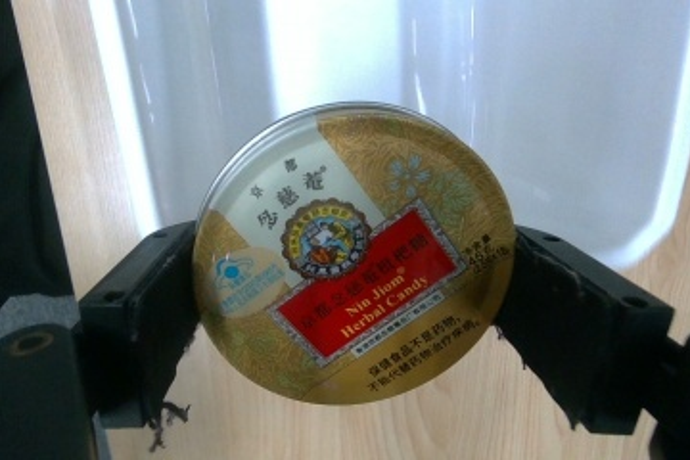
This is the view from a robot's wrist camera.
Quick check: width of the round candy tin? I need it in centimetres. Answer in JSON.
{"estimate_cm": 6.6}

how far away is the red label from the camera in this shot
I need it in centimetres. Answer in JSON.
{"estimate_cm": 8.7}

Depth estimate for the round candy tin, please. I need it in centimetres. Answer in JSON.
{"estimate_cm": 8.2}

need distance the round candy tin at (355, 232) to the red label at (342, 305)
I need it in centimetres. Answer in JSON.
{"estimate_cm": 1.6}

